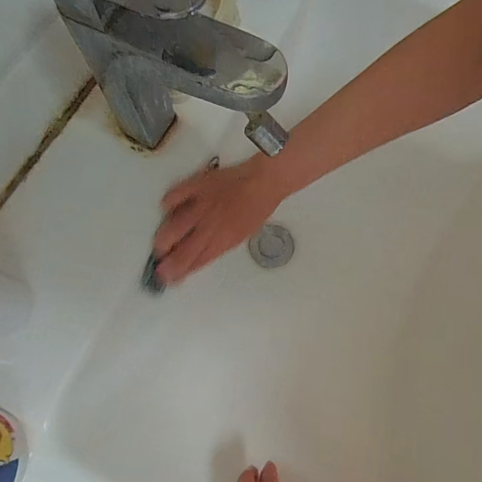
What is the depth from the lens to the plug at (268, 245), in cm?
51.0
